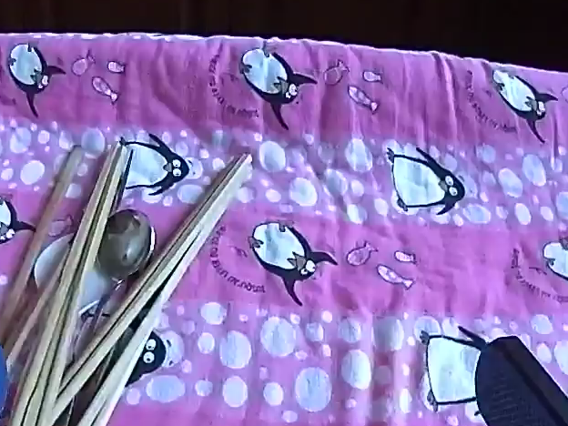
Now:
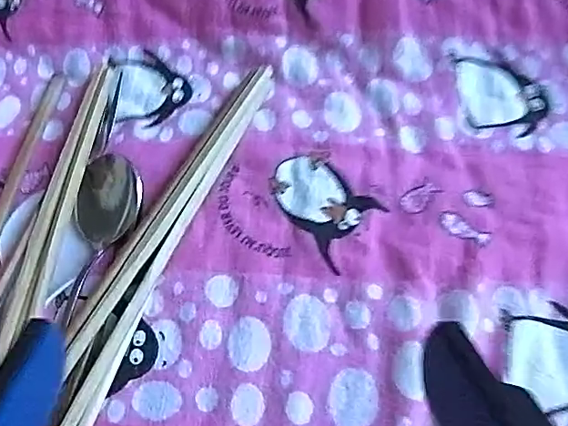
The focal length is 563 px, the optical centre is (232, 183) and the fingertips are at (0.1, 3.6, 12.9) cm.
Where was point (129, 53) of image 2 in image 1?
[137, 135]
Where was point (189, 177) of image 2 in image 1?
[188, 233]
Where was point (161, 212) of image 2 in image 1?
[166, 257]
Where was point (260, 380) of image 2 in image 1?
[244, 375]
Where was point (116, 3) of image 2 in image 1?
[129, 94]
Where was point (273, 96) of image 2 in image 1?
[251, 178]
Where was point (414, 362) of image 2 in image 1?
[358, 364]
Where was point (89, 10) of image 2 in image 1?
[106, 97]
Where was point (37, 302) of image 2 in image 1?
[71, 317]
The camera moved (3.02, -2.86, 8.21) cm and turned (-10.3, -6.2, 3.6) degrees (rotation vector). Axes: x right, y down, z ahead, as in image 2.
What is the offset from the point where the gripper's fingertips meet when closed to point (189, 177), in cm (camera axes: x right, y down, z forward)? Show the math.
In image 1: (188, 233)
Lens distortion: small
With the camera's turn undone = (188, 233) rotated by (10.3, 6.2, -3.6) degrees = (249, 132)
Parallax in x = 249 − 189 = 60 px
Pixels from centre = 249 − 232 = 17 px
Depth = (focal length × move right − pixels from centre × move ahead) ÷ parallax = (563 × 3.02 − 17 × 8.21) ÷ 60 = (1700.26 − 139.57) ÷ 60 = 1560.69 ÷ 60 = 26.0 cm
Right of the camera = (x − centre x) × depth ÷ focal length = (189 − 232) × 26.0 ÷ 563 = -2.0 cm
Down from the camera = (y − centre y) × depth ÷ focal length = (177 − 183) × 26.0 ÷ 563 = -0.3 cm
From the fingertips = (right, down, depth) − fingertips = (-2.0, -0.3, 26.0) − (0.1, 3.6, 12.9) = (-2.1, -3.9, 13.1) cm
Between the fingers? no
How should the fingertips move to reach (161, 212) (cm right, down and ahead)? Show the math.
In image 1: (166, 257)
Lens distortion: small
With the camera's turn undone = (166, 257) rotated by (10.3, 6.2, -3.6) degrees = (229, 157)
Parallax in x = 229 − 161 = 68 px
Pixels from centre = 229 − 232 = -3 px
Depth = (focal length × move right − pixels from centre × move ahead) ÷ parallax = (563 × 3.02 − (-3) × 8.21) ÷ 68 = (1700.26 − (-24.63)) ÷ 68 = 1724.89 ÷ 68 = 25.4 cm
Right of the camera = (x − centre x) × depth ÷ focal length = (161 − 232) × 25.4 ÷ 563 = -3.2 cm
Down from the camera = (y − centre y) × depth ÷ focal length = (212 − 183) × 25.4 ÷ 563 = 1.3 cm
From the fingertips = (right, down, depth) − fingertips = (-3.2, 1.3, 25.4) − (0.1, 3.6, 12.9) = (-3.3, -2.3, 12.5) cm
Between the fingers? no
